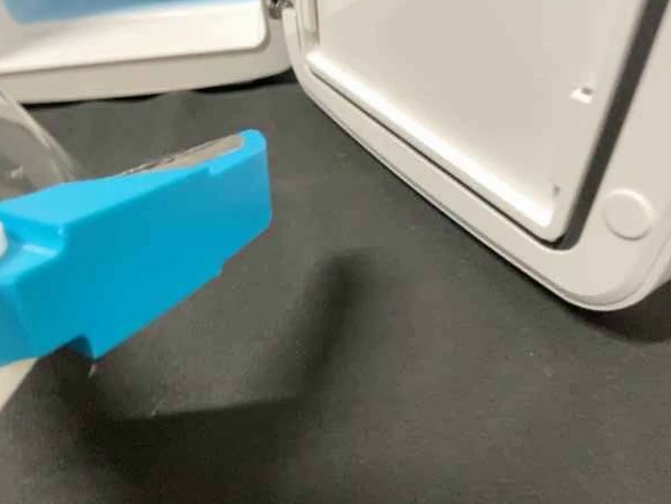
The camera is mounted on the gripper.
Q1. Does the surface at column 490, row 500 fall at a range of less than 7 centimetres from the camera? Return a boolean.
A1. False

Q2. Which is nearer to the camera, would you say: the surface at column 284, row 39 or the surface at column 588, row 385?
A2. The surface at column 588, row 385

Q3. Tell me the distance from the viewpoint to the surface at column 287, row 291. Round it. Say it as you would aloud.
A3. Twenty-three centimetres

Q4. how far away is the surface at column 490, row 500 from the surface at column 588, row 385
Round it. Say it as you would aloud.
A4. Six centimetres

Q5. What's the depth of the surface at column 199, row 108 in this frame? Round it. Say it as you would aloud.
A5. Thirty-five centimetres

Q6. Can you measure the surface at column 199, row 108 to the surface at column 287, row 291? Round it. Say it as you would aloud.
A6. Nineteen centimetres

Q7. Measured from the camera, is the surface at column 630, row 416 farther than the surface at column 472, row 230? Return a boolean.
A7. False

